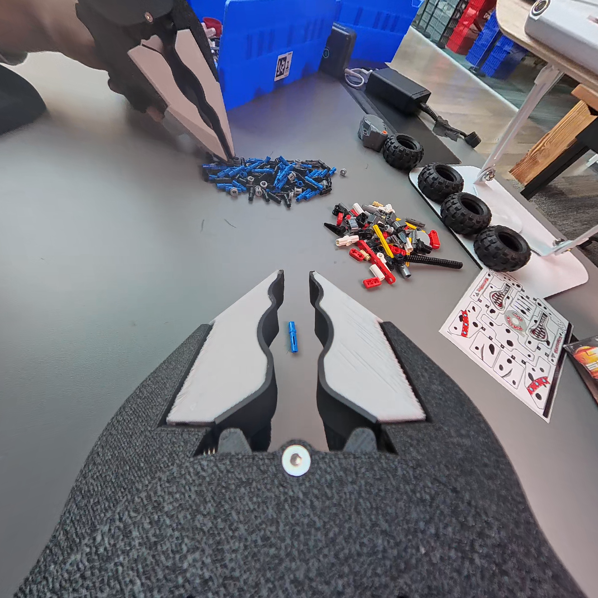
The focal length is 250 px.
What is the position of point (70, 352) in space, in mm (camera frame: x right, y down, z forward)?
(-143, 33, 156)

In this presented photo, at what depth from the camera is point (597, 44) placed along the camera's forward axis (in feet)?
0.617

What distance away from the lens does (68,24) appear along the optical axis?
206 mm

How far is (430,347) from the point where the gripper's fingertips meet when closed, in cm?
14.1

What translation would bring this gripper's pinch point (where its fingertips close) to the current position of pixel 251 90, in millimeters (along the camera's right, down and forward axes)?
(-66, -274, 194)

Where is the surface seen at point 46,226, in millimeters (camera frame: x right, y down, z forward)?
(-197, -56, 195)

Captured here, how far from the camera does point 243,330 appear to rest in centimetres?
9.2

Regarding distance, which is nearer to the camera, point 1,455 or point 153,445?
point 153,445

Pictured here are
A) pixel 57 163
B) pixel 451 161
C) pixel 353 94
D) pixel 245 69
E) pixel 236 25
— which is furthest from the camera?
pixel 353 94

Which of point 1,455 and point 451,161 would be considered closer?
point 1,455

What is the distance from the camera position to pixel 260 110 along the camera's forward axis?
353mm

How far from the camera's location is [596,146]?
42.60 inches

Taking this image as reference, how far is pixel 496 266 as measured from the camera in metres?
0.270

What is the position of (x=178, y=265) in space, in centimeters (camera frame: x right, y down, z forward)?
(-9.8, -2.7, 20.3)

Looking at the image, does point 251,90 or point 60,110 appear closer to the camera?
point 60,110

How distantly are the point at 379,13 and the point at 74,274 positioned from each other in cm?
69.4

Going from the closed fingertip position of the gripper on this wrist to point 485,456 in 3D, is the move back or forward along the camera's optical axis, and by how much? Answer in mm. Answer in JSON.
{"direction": "back", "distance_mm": 96}

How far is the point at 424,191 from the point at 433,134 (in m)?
0.206

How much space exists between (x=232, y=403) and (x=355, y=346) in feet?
0.141

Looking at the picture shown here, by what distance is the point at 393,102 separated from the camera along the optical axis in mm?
456

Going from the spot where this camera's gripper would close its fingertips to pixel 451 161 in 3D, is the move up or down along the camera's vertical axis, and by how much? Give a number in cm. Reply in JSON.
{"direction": "up", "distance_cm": 20.6}

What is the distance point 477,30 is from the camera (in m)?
3.717

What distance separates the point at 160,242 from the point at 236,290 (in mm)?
77

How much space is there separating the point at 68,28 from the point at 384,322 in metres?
0.341

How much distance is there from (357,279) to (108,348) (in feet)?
0.655

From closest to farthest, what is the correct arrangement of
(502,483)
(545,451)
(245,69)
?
1. (502,483)
2. (545,451)
3. (245,69)

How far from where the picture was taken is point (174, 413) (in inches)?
2.54
